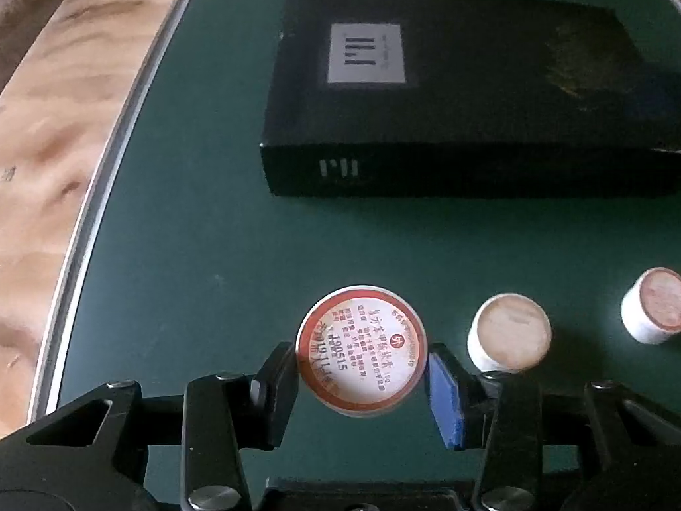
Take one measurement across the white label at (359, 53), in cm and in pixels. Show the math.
Real size ≈ 4.6 cm
Endpoints: (329, 53), (403, 53)
Size in the image = 403 - 329 = 74 px
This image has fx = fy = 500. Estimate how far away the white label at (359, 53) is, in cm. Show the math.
Distance = focal length * real size / size in the image = 500 * 4.6 / 74 = 31.1 cm
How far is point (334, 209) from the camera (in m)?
0.29
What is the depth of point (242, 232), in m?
0.29
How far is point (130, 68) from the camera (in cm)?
39.2
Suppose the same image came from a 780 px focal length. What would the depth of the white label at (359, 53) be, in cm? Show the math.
Distance = focal length * real size / size in the image = 780 * 4.6 / 74 = 48.5 cm
